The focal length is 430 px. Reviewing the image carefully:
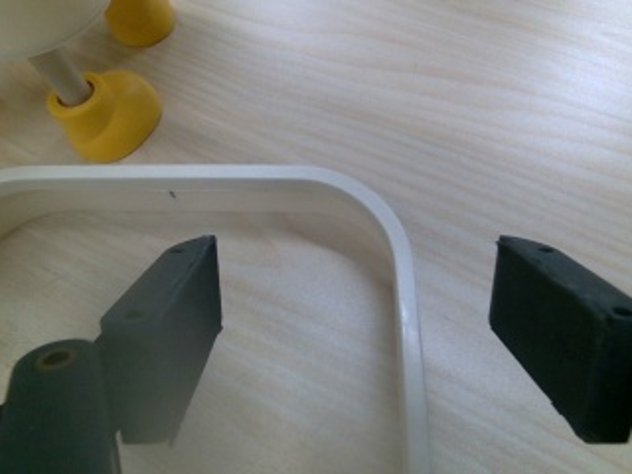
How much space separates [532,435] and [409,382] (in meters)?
0.047

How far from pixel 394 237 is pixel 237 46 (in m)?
0.147

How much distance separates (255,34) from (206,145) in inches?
3.01

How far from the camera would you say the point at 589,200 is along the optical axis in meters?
0.179

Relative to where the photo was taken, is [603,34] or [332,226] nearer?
[332,226]

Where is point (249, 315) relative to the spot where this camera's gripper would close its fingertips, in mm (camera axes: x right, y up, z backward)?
(-35, -21, -50)

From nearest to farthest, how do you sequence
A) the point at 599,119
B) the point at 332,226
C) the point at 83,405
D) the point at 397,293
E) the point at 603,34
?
1. the point at 83,405
2. the point at 397,293
3. the point at 332,226
4. the point at 599,119
5. the point at 603,34

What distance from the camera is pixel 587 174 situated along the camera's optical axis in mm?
185

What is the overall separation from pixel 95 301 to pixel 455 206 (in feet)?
0.491

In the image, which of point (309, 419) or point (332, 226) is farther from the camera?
point (332, 226)

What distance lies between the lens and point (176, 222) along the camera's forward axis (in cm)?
18.1

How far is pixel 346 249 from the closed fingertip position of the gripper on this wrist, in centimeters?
6.0

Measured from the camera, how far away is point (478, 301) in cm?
16.1

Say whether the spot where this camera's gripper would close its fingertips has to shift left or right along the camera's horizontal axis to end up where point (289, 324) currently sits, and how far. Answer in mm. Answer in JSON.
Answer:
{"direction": "left", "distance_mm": 20}

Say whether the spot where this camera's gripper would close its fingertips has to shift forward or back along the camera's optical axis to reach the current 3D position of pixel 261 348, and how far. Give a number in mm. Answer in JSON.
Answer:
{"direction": "forward", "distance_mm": 44}

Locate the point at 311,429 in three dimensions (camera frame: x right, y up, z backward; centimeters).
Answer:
(-0.2, -6.5, -14.4)

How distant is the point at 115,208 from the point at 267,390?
101 millimetres

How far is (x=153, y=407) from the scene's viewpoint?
68 millimetres

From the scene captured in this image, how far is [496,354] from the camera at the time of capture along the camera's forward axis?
6.01 inches

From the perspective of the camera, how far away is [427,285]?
0.165 metres

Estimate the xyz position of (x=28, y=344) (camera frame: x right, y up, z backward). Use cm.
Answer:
(-10.8, -4.0, -16.0)

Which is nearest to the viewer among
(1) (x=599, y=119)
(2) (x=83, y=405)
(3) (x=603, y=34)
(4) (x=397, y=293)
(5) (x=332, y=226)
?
(2) (x=83, y=405)

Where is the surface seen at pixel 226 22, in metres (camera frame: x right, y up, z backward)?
(-0.050, 0.118, -0.236)

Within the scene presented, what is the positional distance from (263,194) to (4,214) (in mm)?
105

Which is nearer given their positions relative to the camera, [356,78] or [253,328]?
[253,328]

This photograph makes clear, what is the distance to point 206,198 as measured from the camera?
0.177 meters

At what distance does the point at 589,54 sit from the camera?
0.711ft
